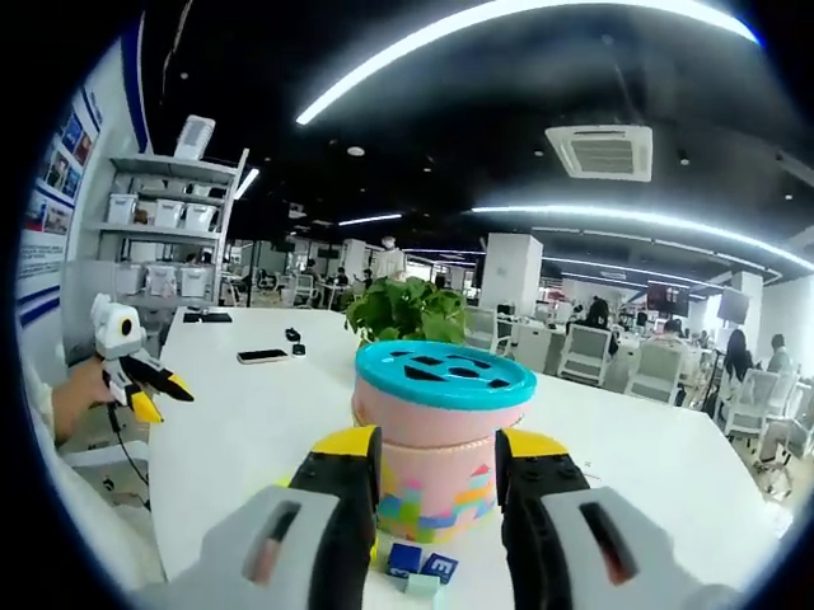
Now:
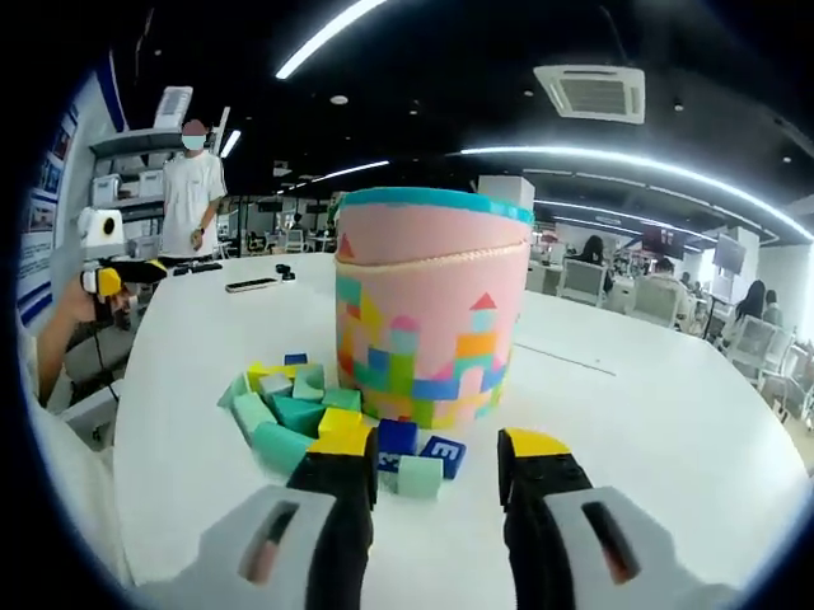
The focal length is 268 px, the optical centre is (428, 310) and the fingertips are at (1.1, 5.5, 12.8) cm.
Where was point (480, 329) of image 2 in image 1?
[475, 487]
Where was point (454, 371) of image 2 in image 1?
[453, 511]
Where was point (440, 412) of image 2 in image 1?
[440, 535]
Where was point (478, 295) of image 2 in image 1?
[477, 466]
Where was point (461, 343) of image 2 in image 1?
[459, 497]
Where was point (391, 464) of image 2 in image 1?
[400, 574]
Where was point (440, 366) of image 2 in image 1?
[441, 510]
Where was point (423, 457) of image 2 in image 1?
[425, 574]
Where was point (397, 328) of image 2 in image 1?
[408, 486]
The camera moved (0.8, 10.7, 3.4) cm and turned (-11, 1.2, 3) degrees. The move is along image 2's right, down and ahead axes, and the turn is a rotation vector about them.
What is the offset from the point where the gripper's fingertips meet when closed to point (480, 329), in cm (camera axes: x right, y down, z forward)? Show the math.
Match in image 1: (475, 487)
Lens distortion: too large to triangulate
Depth: about 20.7 cm
Right of the camera = (x - centre x) * depth / focal length = (480 - 428) * 20.7 / 268 = 4.0 cm
Down from the camera = (y - centre y) * depth / focal length = (329 - 310) * 20.7 / 268 = 1.5 cm
From the fingertips = (right, down, depth) - fingertips = (4.0, 1.5, 20.7) - (1.1, 5.5, 12.8) = (2.9, -4.0, 7.9) cm
Between the fingers? no
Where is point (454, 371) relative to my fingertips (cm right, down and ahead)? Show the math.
Match in image 1: (453, 511)
Lens distortion: too large to triangulate
Depth: about 21.2 cm
Right of the camera: about 2.1 cm
Down from the camera: about 5.0 cm
From the fingertips = (right, down, depth) - fingertips = (2.1, 5.0, 21.2) - (1.1, 5.5, 12.8) = (1.0, -0.5, 8.4) cm
Between the fingers? no
